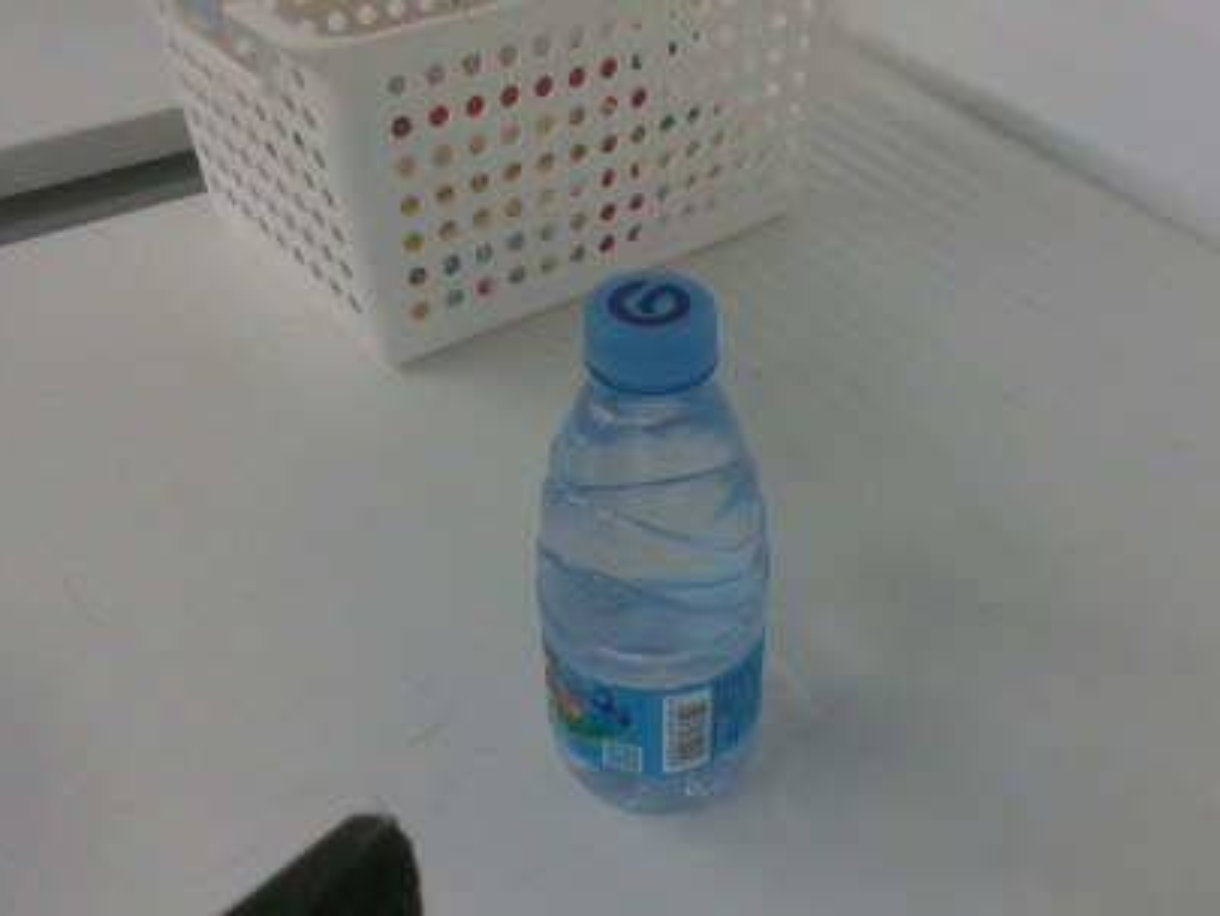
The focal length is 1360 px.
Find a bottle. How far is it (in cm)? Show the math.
Pixel: (652, 558)
Edge pixels: (537, 542), (769, 542)
Size in the image = 769 − 537 = 232 px
Physical size ≈ 6.0 cm
Distance = focal length × physical size / size in the image = 1360 × 6.0 / 232 = 35.2 cm
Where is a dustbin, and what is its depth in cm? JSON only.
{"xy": [522, 152], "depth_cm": 54.7}
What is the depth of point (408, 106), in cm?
49.5
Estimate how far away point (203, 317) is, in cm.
60.3
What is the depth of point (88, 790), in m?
0.416
